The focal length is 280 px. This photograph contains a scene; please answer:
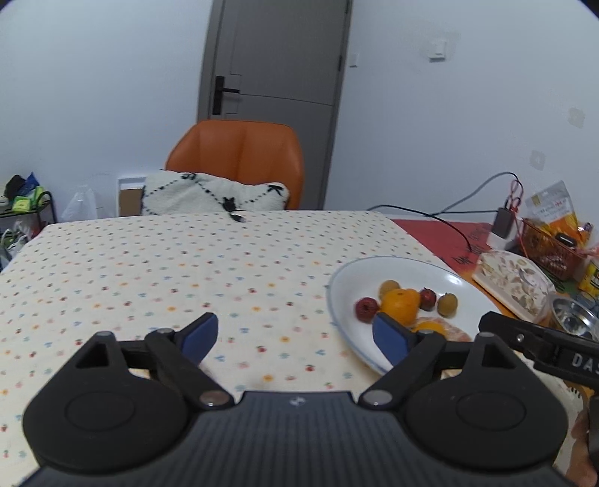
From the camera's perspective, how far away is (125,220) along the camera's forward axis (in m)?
0.426

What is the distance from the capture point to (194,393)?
0.200ft

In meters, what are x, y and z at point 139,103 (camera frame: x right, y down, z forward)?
(-0.889, -0.828, 1.229)

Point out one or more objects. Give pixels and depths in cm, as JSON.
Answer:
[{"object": "olive-brown fruit", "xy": [448, 304], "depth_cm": 27.9}, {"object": "orange chair", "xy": [236, 161], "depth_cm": 90.2}, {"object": "red fruit", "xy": [365, 309], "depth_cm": 26.3}, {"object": "white plate", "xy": [337, 285], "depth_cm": 27.2}]

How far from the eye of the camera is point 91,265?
29.6 cm

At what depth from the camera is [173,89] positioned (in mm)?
1267

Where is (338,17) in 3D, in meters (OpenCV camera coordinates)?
(0.272, -1.494, 1.312)

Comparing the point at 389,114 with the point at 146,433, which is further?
the point at 389,114

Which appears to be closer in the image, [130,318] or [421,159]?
[130,318]

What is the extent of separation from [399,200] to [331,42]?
1.130m

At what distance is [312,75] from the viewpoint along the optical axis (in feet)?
4.831

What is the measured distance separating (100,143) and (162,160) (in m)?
0.418

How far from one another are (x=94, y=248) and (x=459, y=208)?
3.482 feet

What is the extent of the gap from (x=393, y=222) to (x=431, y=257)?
146 mm

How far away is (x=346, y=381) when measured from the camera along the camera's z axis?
0.681 feet

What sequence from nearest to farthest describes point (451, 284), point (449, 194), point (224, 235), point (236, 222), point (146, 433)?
point (146, 433) → point (451, 284) → point (224, 235) → point (236, 222) → point (449, 194)

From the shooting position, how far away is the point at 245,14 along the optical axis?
1154mm

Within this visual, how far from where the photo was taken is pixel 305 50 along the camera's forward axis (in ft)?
4.532
